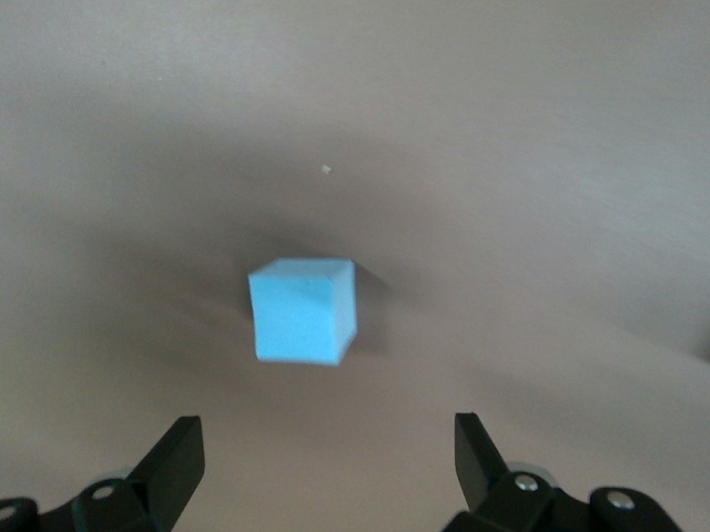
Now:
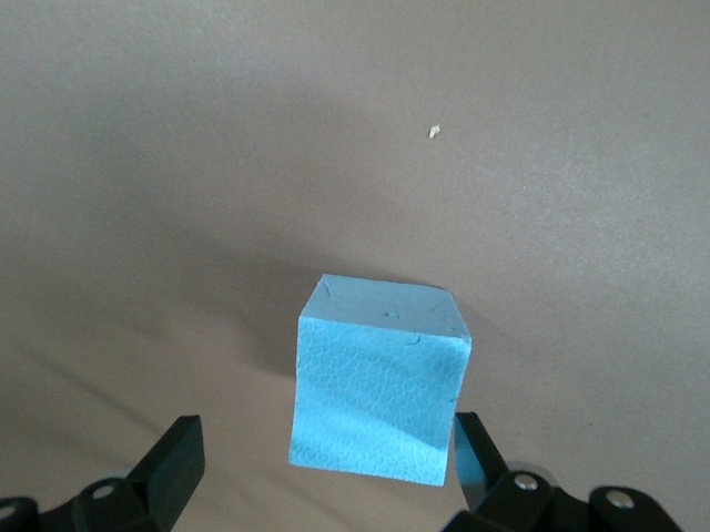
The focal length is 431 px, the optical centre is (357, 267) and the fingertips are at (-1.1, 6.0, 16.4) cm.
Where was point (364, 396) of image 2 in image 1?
[288, 316]
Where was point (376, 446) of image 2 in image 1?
[299, 342]
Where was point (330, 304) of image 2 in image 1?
[270, 270]
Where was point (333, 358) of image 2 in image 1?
[269, 297]
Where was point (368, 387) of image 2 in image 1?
[289, 311]
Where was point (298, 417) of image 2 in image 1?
[258, 332]
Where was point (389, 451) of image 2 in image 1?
[306, 345]
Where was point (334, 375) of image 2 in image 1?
[271, 307]
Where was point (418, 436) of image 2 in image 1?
[319, 335]
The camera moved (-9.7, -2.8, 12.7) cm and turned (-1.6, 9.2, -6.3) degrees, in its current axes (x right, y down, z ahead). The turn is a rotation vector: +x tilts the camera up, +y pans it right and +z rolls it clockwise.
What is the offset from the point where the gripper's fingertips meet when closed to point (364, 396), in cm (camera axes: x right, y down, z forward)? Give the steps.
Match in image 1: (288, 316)
Lens distortion: small
Corrected for the turn = (288, 316) rotated by (1.6, -9.2, 6.3) degrees = (210, 294)
Parallax in x = 210 − 364 = -154 px
Pixels from centre = 210 − 357 = -147 px
Depth = (focal length × move right − pixels from centre × move ahead) ÷ parallax = (431 × (-9.7) − (-147) × 12.7) ÷ (-154) = (-4180.7 − (-1866.9)) ÷ (-154) = -2313.8 ÷ (-154) = 15.0 cm
Right of the camera = (x − centre x) × depth ÷ focal length = (364 − 357) × 15.0 ÷ 431 = 0.2 cm
Down from the camera = (y − centre y) × depth ÷ focal length = (396 − 267) × 15.0 ÷ 431 = 4.5 cm
Offset = (right, down, depth) − fingertips = (0.2, 4.5, 15.0) − (-1.1, 6.0, 16.4) = (1.3, -1.5, -1.4) cm
Between the fingers? maybe
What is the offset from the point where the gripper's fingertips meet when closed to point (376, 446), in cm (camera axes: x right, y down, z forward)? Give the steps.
Match in image 1: (299, 342)
Lens distortion: small
Corrected for the turn = (299, 342) rotated by (1.6, -9.2, 6.3) degrees = (219, 321)
Parallax in x = 219 − 376 = -157 px
Pixels from centre = 219 − 357 = -138 px
Depth = (focal length × move right − pixels from centre × move ahead) ÷ parallax = (431 × (-9.7) − (-138) × 12.7) ÷ (-157) = (-4180.7 − (-1752.6)) ÷ (-157) = -2428.1 ÷ (-157) = 15.5 cm
Right of the camera = (x − centre x) × depth ÷ focal length = (376 − 357) × 15.5 ÷ 431 = 0.7 cm
Down from the camera = (y − centre y) × depth ÷ focal length = (446 − 267) × 15.5 ÷ 431 = 6.4 cm
Offset = (right, down, depth) − fingertips = (0.7, 6.4, 15.5) − (-1.1, 6.0, 16.4) = (1.8, 0.4, -0.9) cm
Between the fingers? yes
